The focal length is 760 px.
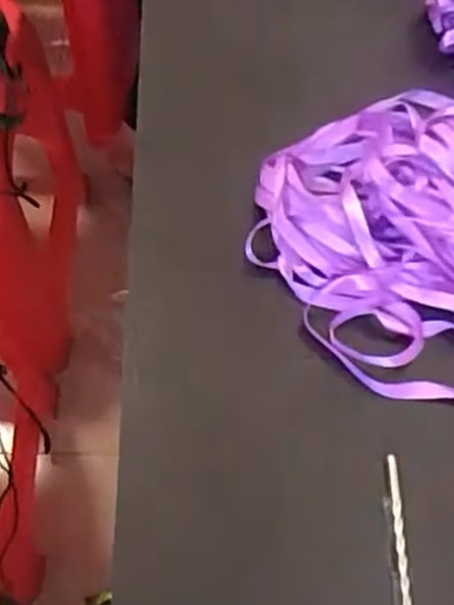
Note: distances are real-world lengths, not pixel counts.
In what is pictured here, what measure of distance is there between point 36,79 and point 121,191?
27.1 centimetres

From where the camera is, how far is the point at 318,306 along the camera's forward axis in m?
0.480

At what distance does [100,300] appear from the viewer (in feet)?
4.219

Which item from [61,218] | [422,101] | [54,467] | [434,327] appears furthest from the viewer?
[61,218]

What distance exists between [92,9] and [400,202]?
3.062ft

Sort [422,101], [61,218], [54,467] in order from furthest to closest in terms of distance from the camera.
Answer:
[61,218] > [54,467] > [422,101]

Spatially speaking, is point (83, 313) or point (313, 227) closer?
point (313, 227)

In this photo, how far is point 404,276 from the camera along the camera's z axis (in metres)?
0.480

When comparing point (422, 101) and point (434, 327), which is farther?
point (422, 101)

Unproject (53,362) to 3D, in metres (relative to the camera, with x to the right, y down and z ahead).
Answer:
(-0.287, 0.099, 1.232)

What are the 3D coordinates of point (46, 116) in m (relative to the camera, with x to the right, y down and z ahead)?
(-0.331, -0.340, 1.383)

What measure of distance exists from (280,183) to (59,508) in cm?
88.2

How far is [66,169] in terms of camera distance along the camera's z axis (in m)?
1.464

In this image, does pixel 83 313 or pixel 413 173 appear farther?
pixel 83 313

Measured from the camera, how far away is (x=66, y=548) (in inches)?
47.10

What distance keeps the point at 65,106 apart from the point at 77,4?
197mm

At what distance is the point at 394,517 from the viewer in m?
0.421

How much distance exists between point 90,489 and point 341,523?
0.851 metres

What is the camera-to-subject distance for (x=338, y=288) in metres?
0.475

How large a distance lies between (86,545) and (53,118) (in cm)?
76.6

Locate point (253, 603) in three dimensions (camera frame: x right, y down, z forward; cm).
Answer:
(1.4, 16.2, 40.5)

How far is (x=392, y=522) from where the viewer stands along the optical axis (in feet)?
1.378

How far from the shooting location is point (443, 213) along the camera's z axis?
1.593ft
